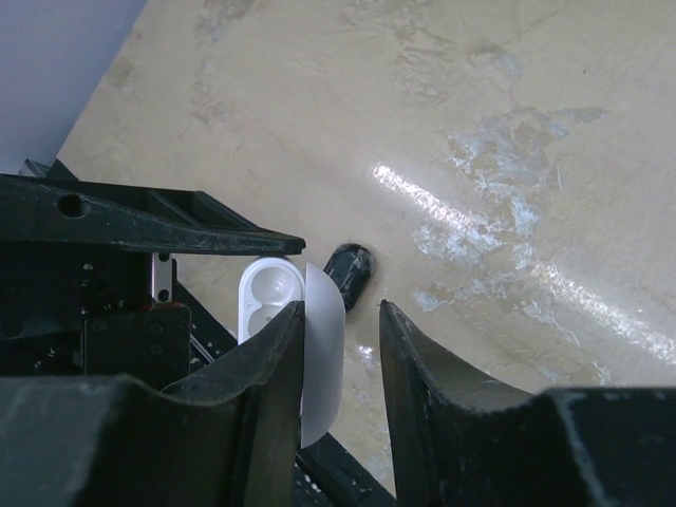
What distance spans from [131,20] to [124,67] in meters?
0.08

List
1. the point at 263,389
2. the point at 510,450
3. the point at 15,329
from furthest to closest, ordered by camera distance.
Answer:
the point at 15,329
the point at 263,389
the point at 510,450

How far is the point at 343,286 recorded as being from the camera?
0.35 metres

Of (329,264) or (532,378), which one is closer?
(532,378)

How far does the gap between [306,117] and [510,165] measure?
0.20m

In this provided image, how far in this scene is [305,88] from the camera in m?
0.43

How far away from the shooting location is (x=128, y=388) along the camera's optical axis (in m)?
0.03

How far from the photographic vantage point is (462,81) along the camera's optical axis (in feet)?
1.18

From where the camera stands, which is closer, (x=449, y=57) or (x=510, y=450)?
(x=510, y=450)

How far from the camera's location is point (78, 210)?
145mm

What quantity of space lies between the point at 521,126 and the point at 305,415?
0.30 meters

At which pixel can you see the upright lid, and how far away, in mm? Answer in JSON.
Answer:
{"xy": [322, 350], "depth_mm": 146}

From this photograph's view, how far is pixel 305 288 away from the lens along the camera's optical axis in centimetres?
14.9

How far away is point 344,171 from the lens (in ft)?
1.29

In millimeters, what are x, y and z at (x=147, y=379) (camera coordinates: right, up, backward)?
(-93, -56, -194)

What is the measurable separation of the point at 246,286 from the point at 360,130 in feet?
0.93

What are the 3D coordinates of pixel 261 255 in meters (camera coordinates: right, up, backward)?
(-0.031, 0.002, -0.151)

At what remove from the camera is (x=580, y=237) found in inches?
11.96
